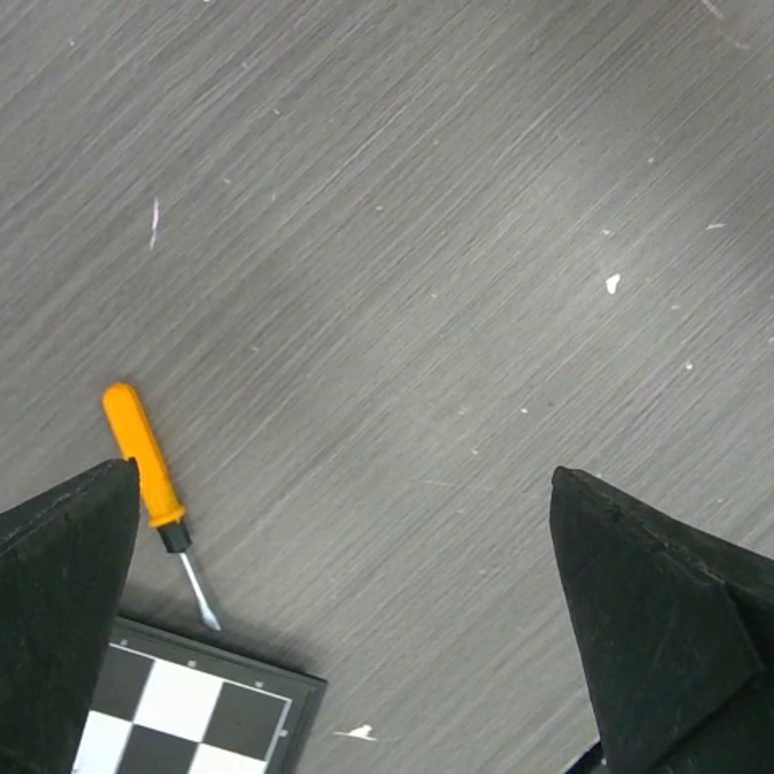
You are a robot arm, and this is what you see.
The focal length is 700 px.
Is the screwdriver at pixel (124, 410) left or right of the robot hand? Left
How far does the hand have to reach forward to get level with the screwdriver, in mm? 134 mm
